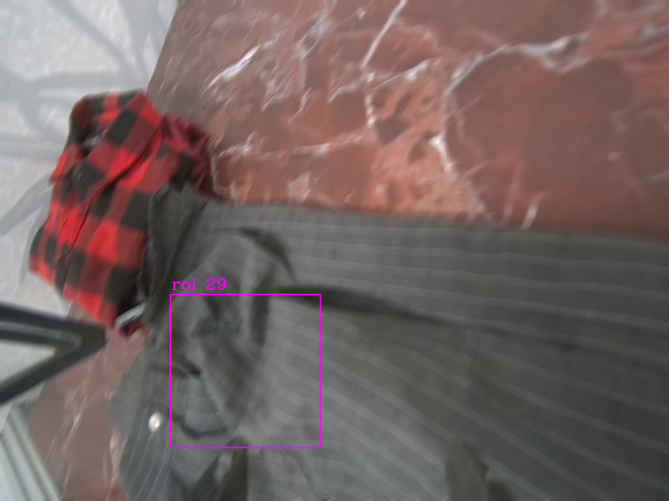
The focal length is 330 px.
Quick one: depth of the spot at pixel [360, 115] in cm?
28.3
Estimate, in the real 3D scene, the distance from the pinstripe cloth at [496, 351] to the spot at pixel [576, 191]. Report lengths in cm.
9.6
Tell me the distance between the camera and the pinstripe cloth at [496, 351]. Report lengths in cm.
15.9
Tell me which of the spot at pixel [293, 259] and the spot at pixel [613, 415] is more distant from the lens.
spot at pixel [293, 259]
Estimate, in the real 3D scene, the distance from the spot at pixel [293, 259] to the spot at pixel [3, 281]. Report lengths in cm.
52.9
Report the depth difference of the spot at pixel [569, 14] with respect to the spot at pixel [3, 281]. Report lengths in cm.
-30.4
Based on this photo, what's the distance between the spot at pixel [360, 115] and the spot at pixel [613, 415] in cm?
24.5
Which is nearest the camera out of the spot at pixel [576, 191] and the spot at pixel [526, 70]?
spot at pixel [576, 191]
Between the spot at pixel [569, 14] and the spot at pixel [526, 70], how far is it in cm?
3.8
